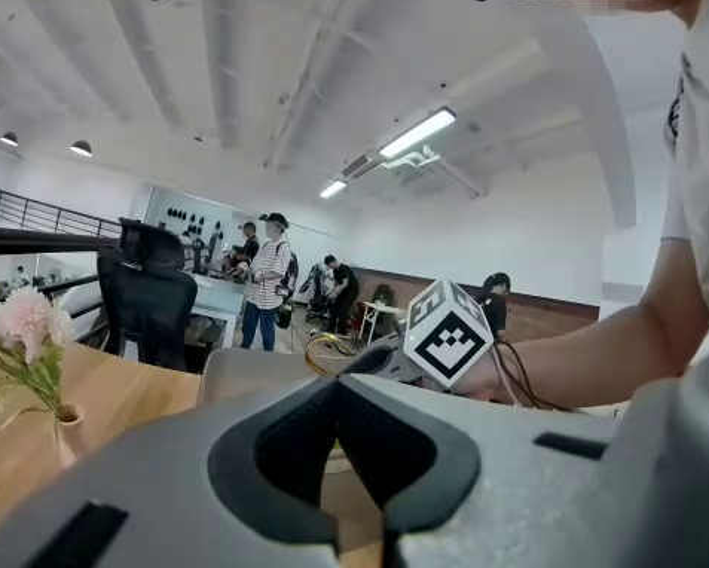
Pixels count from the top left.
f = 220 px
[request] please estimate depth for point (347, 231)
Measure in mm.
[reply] Approximately 5767 millimeters.
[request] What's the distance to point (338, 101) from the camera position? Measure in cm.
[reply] Close to 259.2 centimeters.
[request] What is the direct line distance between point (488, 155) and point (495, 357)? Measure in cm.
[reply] It comes to 347.6 centimeters.
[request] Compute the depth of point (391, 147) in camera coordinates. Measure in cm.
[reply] Point (391, 147) sits about 263.5 centimeters away.
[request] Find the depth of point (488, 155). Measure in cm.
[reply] About 262.1 centimeters from the camera.
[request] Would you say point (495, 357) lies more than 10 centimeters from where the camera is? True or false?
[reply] True
